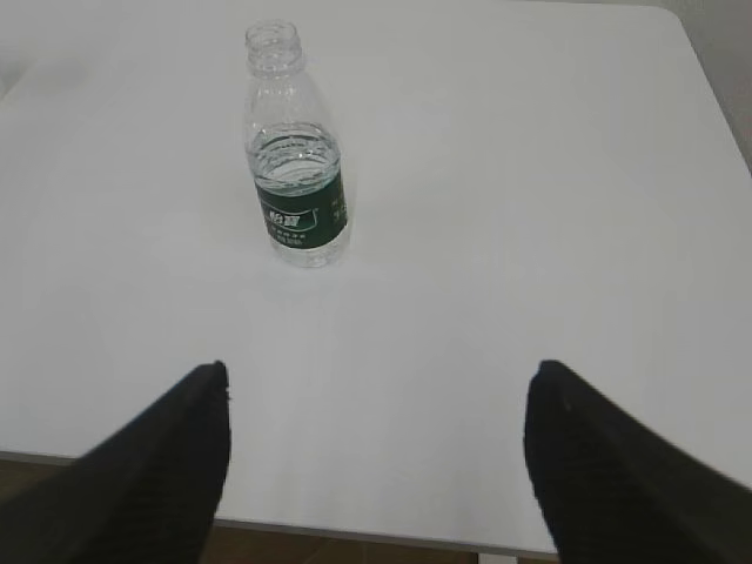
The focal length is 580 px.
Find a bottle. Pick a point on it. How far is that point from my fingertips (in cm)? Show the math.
Where the fingertips would meet: at (373, 382), depth ≈ 12.1 cm
Bottle: at (290, 143), depth ≈ 34.9 cm
Forward = object depth − fingertip depth = 34.9 − 12.1 = 22.8 cm
Right of the fingertips ≈ -5.2 cm
Down from the fingertips ≈ -9.6 cm
Distance = √(forward² + right² + down²) = √(22.8² + (-5.2)² + (-9.6)²) = 25.3 cm
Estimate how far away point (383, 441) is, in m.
0.343
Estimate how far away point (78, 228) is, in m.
0.445
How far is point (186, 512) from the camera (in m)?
0.096
